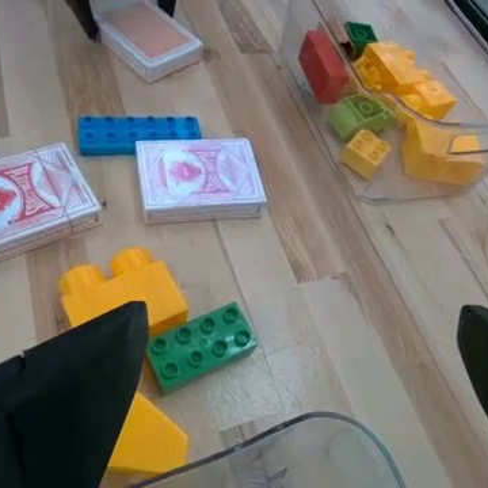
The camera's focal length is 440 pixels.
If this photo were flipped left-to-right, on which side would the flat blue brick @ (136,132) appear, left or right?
right
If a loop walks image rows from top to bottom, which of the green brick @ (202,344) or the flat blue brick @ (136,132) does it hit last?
the green brick
